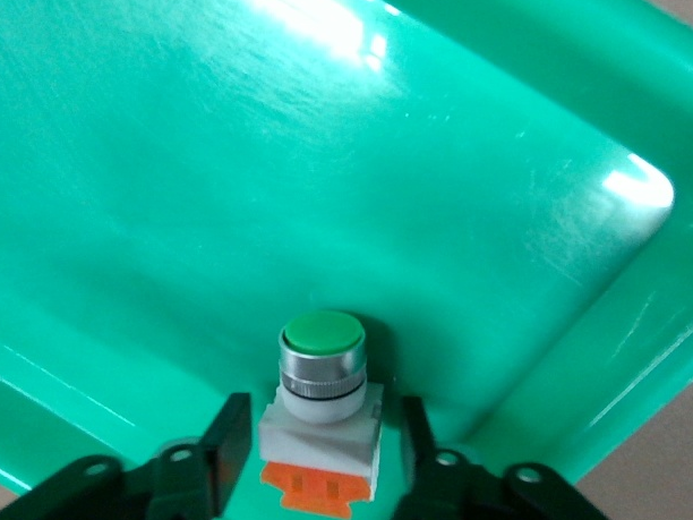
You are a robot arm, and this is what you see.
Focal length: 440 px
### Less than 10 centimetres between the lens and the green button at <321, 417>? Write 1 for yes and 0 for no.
0

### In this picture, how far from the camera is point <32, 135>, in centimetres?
15.4 centimetres

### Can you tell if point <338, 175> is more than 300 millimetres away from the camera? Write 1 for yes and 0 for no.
0

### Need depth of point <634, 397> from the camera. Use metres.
0.114 metres

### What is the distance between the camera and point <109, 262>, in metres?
0.166 metres

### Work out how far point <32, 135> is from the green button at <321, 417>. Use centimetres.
13.9 centimetres

